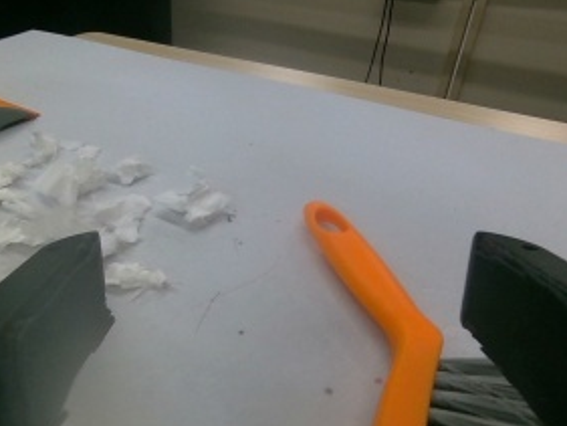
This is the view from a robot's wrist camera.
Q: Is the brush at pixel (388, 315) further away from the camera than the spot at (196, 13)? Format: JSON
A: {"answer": false}
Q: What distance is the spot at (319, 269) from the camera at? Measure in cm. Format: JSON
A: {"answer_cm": 23.6}
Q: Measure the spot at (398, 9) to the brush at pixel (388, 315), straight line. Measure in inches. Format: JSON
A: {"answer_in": 53.6}
